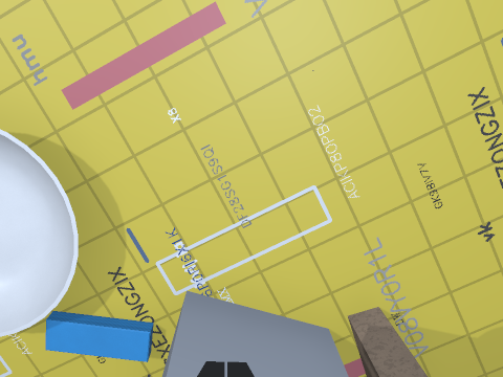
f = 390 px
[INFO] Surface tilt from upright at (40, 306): 36°
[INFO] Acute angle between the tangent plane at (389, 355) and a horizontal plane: 90°
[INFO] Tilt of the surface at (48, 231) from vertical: 66°
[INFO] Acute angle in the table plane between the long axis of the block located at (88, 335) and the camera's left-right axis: 8°
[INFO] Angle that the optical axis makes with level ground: 77°
